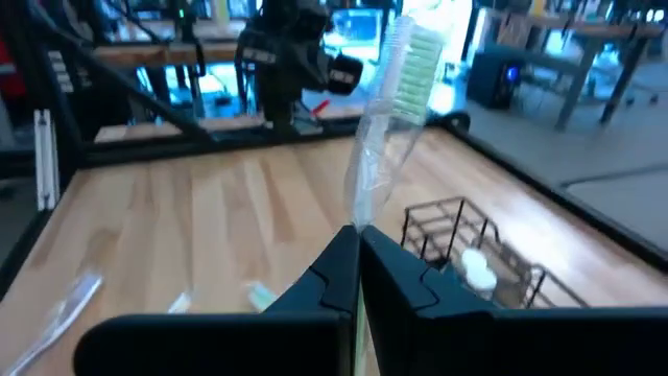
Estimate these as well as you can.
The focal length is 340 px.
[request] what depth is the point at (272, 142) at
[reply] 26.2 inches.
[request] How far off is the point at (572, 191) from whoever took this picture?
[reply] 82.4 inches.
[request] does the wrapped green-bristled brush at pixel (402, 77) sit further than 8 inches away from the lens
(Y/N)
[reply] N.
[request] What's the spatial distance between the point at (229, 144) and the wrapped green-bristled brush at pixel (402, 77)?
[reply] 22.7 inches.
